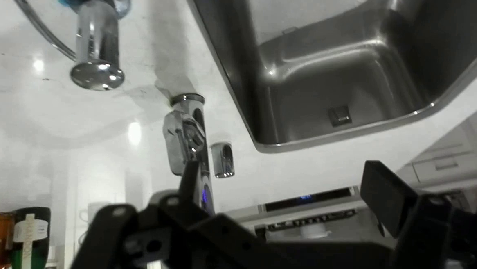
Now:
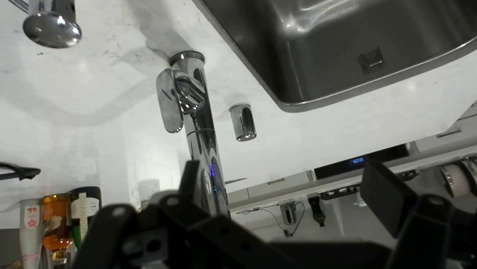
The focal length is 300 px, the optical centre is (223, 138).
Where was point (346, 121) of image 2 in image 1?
[309, 165]
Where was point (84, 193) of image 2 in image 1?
[32, 214]
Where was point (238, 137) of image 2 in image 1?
[216, 174]
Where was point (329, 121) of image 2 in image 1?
[295, 163]
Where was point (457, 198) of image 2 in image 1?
[387, 238]
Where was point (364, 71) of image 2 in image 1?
[333, 124]
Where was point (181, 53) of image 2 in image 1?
[185, 94]
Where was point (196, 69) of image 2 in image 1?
[196, 111]
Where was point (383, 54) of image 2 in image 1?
[350, 111]
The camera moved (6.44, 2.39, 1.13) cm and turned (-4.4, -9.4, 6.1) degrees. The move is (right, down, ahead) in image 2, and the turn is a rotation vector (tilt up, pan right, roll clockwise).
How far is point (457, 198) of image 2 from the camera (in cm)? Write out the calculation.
Match in image 1: (387, 238)
Lens distortion: small
Without the rotation = (387, 238) rotated by (4.4, 9.4, -6.1) degrees = (463, 201)
Shift in x = 463 - 457 = 6 px, too small to triangulate
Depth by eye: about 257.9 cm
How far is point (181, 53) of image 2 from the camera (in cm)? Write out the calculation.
Match in image 1: (185, 94)
Lens distortion: small
Without the rotation = (185, 94) rotated by (4.4, 9.4, -6.1) degrees = (228, 72)
Shift in x = 228 - 181 = 47 px
Pixels from centre = 228 - 223 = 5 px
Depth = (focal length * move right - pixels from centre * move ahead) / shift = (300 * 6.44 - 5 * 1.13) / 47 = (1932 - 5.65) / 47 = 1926.35 / 47 = 41.0 cm
